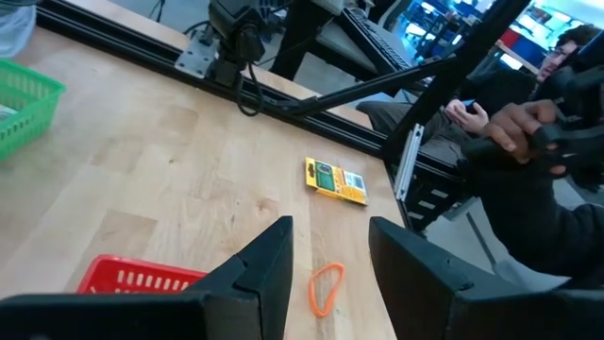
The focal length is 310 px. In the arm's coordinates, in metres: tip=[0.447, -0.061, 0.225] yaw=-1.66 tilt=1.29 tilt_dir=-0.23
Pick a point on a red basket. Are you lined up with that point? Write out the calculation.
Red basket: at (118, 274)
Going straight down, the gripper lands: below the picture
Gap right in the picture: about -0.085 m
Gap up in the picture: about 0.063 m
Picture right, in the arm's axes = (cos(yaw), sin(yaw)) = (cos(-1.66), sin(-1.66)) = (-0.089, -0.996)
Picture up, in the arm's axes = (-sin(yaw), cos(yaw)) = (0.996, -0.089)
Move = gap right * picture right + gap up * picture up = -0.085 * (-0.089, -0.996) + 0.063 * (0.996, -0.089) = (0.070, 0.079) m
Goal = tip + move = (0.447, -0.061) + (0.070, 0.079) = (0.517, 0.018) m
Length of the move = sqrt(0.070^2 + 0.079^2) = 0.106 m
Lined up (within 0.02 m)? 0.106 >= 0.02, so no
